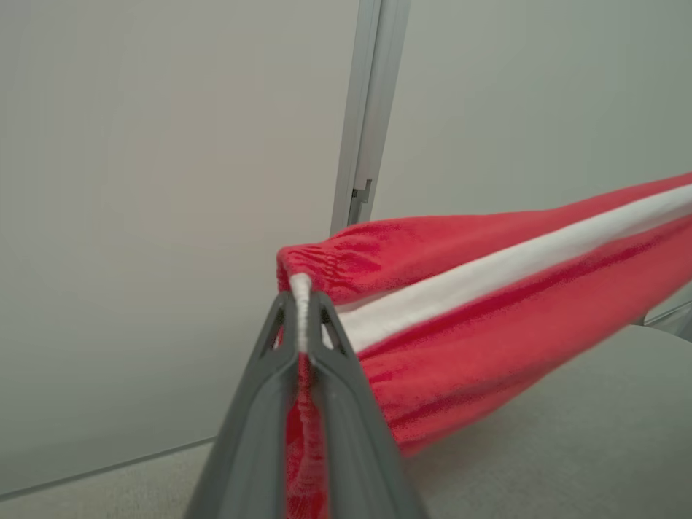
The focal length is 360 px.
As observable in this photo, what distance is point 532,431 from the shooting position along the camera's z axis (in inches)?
13.32

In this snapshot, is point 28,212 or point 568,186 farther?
point 568,186

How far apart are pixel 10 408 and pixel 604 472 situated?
0.582 metres

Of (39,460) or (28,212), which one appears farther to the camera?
(39,460)

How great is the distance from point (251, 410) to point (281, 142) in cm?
34.8

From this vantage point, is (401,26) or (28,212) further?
(401,26)

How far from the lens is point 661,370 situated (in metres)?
0.492

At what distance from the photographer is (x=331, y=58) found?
35.9 cm

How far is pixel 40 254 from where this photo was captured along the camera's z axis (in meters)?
0.308

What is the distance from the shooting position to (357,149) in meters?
0.423

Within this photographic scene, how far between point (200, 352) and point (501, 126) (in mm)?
509

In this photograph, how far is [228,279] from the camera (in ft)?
1.373

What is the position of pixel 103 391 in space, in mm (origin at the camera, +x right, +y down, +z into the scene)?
(-290, 159, 403)

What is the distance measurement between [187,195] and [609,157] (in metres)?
0.736

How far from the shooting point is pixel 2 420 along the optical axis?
359mm

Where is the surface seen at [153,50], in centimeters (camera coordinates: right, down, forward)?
(-16.3, -17.8, 28.3)

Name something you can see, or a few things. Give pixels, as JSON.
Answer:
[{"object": "garment", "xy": [499, 302]}]

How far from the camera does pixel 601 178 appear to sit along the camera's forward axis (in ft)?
2.317
